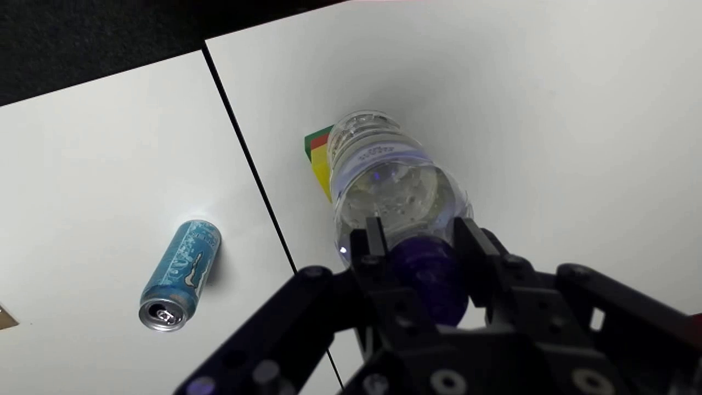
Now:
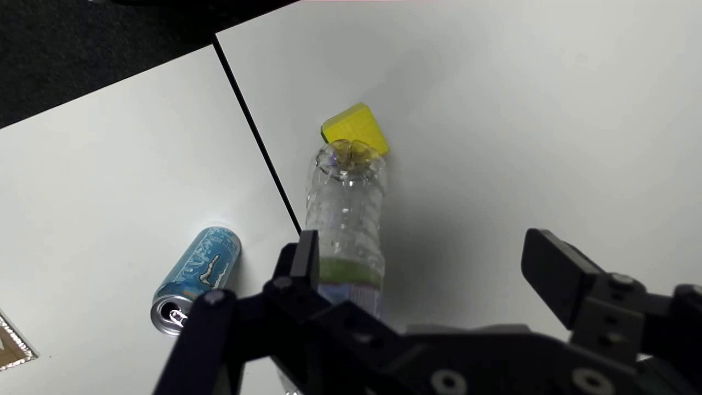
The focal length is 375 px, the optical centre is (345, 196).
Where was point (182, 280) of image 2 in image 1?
[168, 283]
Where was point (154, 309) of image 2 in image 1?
[143, 308]
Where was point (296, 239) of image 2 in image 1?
[274, 235]
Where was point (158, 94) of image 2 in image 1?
[144, 94]
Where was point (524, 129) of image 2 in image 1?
[493, 154]
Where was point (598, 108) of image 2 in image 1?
[560, 141]
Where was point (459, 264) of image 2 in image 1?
hidden
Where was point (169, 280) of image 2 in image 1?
[155, 282]
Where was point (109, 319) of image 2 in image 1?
[90, 294]
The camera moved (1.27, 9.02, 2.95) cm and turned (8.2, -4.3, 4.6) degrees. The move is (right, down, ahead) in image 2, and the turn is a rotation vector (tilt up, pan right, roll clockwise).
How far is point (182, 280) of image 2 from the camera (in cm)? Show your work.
Same point in image 1: (168, 283)
Lens distortion: small
With the camera's turn undone = (168, 283) rotated by (-8.2, 4.3, -4.6) degrees = (204, 351)
Parallax in y = 351 - 280 = 71 px
Pixels from centre = 351 - 196 = 155 px
Depth = (focal length * move down - pixels from centre * move ahead) / parallax = (375 * 9.02 - 155 * 2.95) / 71 = (3382.5 - 457.25) / 71 = 2925.25 / 71 = 41.2 cm
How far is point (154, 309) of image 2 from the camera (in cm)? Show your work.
Same point in image 1: (143, 308)
Lens distortion: small
With the camera's turn undone = (143, 308) rotated by (-8.2, 4.3, -4.6) degrees = (180, 380)
Parallax in y = 380 - 309 = 71 px
Pixels from centre = 380 - 196 = 184 px
Depth = (focal length * move down - pixels from centre * move ahead) / parallax = (375 * 9.02 - 184 * 2.95) / 71 = (3382.5 - 542.8) / 71 = 2839.7 / 71 = 40.0 cm
